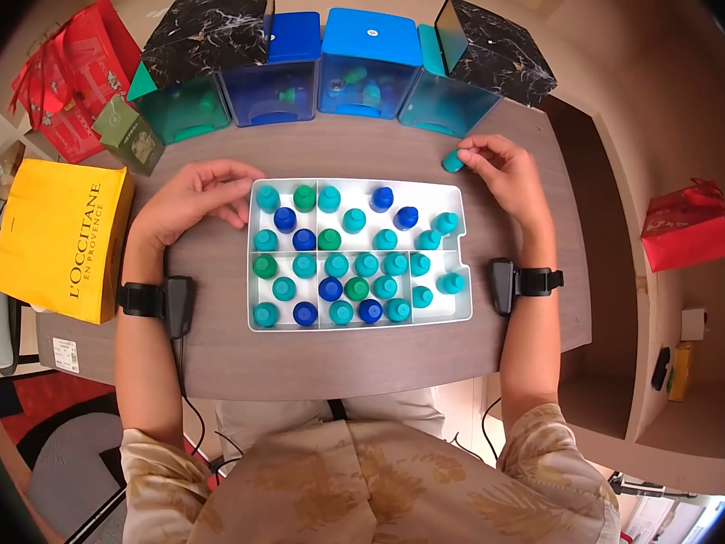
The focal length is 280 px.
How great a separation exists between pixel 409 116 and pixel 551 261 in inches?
11.34

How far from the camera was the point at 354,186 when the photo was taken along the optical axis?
33.2 centimetres

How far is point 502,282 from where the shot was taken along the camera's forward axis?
32.5 cm

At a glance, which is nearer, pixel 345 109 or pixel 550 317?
pixel 550 317

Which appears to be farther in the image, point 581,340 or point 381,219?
point 581,340

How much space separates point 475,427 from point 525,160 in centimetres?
117.8

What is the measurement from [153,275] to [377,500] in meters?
0.364

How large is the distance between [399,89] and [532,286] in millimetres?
330

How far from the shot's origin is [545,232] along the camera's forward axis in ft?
0.944

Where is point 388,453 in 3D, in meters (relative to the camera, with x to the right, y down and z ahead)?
(0.033, 0.245, 0.318)

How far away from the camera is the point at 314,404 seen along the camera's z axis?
45.3 cm

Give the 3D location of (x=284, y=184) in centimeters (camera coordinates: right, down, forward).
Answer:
(-9.6, -10.7, 32.1)

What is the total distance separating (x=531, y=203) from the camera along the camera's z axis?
0.942 feet

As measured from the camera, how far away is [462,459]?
258 mm

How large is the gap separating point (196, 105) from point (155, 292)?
10.85 inches

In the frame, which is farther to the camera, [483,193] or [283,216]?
[483,193]

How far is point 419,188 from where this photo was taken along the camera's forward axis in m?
0.338

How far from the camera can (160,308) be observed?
24.4 cm

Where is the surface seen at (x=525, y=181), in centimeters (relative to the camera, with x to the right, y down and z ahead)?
(19.8, -11.0, 28.4)

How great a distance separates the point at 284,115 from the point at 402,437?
483mm

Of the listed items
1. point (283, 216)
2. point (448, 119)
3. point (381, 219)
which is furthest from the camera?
point (448, 119)

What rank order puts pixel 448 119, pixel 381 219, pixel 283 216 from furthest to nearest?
pixel 448 119, pixel 381 219, pixel 283 216

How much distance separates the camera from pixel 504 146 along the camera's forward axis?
0.958 feet
